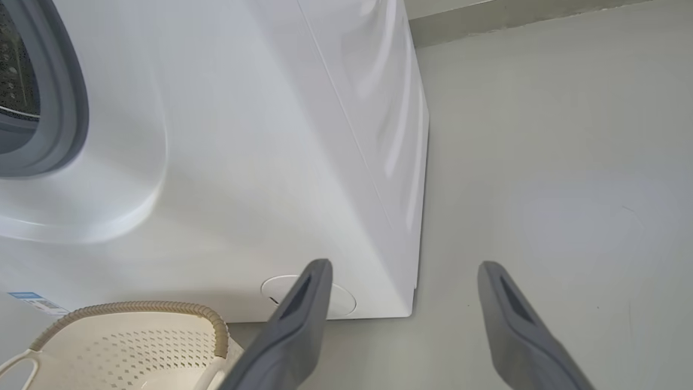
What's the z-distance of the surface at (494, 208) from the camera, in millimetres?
approx. 500 mm
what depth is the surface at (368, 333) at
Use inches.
approx. 17.3 in
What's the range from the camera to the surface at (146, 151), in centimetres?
approx. 30.0 cm
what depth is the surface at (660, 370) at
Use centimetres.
approx. 29.9 cm
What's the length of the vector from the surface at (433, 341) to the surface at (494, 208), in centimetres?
approx. 20.7 cm
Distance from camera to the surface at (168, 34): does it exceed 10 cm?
yes
